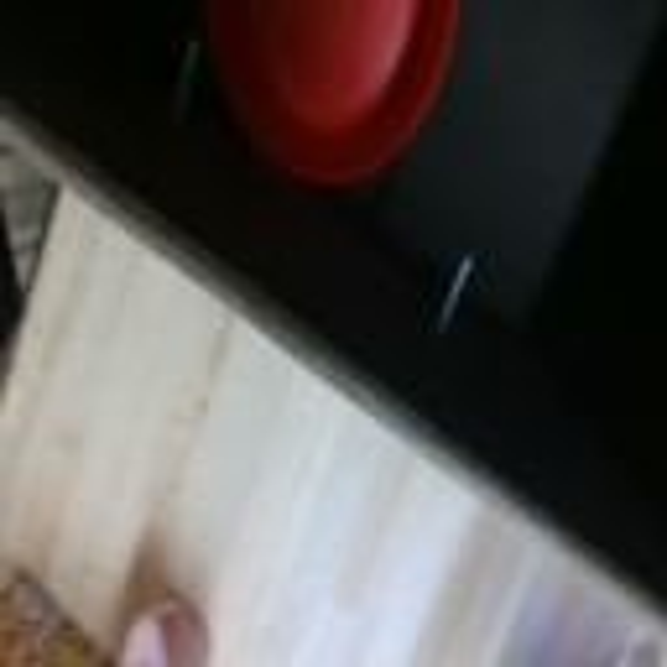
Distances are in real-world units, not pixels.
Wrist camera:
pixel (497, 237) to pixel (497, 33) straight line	7.8cm
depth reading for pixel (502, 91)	33.9cm
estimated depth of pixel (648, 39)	32.7cm
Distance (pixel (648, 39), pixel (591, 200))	6.5cm
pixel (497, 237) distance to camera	35.1cm
